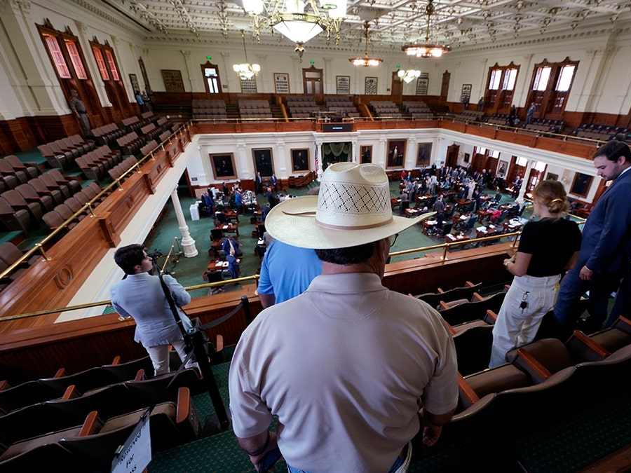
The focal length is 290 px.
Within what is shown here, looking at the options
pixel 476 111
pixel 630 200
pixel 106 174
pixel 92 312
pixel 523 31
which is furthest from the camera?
pixel 476 111

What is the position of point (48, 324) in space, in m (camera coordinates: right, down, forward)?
(-3.11, 1.04, 3.77)

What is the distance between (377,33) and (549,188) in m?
17.8

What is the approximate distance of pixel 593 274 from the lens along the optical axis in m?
2.41

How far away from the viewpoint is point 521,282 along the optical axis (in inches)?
84.9

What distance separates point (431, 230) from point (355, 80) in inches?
578

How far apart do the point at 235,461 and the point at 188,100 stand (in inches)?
814

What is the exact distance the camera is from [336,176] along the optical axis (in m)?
1.14

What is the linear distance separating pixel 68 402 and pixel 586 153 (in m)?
14.4

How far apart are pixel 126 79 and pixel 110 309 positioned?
11.9 metres

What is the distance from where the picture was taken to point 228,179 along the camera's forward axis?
16109 millimetres

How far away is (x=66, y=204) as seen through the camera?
5481 millimetres

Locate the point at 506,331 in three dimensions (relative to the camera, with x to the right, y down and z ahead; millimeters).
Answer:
(1627, 799, 2305)

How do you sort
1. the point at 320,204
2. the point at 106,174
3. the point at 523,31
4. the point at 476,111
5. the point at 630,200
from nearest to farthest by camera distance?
the point at 320,204
the point at 630,200
the point at 106,174
the point at 523,31
the point at 476,111

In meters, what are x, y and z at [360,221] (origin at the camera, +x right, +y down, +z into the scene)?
(0.18, -0.06, 1.10)

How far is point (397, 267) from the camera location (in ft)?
12.3

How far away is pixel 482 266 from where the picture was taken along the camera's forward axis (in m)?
4.07

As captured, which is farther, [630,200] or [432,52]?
[432,52]

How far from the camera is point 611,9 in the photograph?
938cm

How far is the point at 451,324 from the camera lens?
3.11m

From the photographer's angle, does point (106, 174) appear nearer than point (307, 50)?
Yes

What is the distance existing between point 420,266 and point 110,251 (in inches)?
190

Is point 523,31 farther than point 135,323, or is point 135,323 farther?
point 523,31
